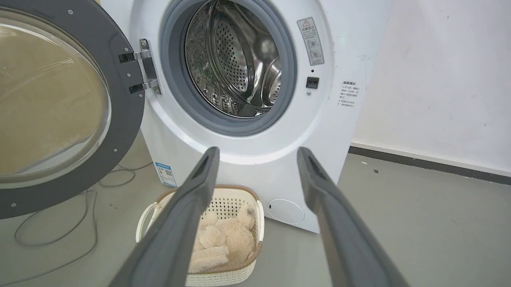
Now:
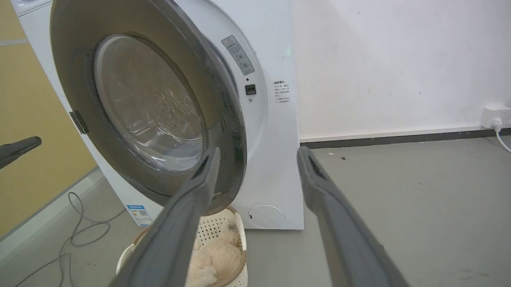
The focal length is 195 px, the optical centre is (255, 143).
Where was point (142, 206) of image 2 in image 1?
[169, 167]
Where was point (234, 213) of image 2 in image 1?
[256, 199]
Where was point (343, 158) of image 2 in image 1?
[376, 170]
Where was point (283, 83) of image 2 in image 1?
[354, 85]
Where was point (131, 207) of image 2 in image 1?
[159, 164]
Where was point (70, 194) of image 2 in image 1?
hidden
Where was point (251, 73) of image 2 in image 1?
[319, 64]
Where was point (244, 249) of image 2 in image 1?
[260, 240]
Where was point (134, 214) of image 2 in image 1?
[160, 172]
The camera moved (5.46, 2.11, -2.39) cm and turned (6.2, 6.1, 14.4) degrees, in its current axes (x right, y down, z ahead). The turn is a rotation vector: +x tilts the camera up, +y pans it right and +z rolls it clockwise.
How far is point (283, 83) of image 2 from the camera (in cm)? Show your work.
Same point in image 1: (354, 85)
Lens distortion: small
Corrected for the turn = (354, 85) rotated by (-6.2, -6.1, -14.4) degrees = (313, 91)
Parallax in x = 313 − 283 = 30 px
Pixels from centre = 313 − 255 = 58 px
Depth = (focal length × move right − pixels from centre × move ahead) / parallax = (195 × 5.46 − 58 × (-2.39)) / 30 = (1064.7 − (-138.62)) / 30 = 1203.32 / 30 = 40.1 cm
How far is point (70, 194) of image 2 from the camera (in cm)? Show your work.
Same point in image 1: hidden, so can't triangulate
Depth by eye ≈ 97.3 cm
